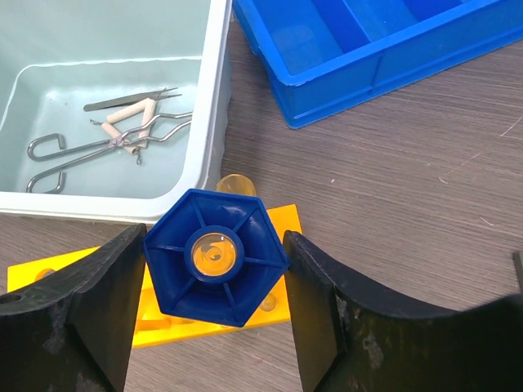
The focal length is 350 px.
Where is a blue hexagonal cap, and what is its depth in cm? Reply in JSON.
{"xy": [217, 261], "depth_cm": 12.2}
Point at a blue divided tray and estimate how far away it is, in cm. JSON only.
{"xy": [436, 30], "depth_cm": 27.8}
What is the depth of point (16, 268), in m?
0.276
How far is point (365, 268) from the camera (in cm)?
30.9
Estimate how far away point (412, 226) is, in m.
0.311
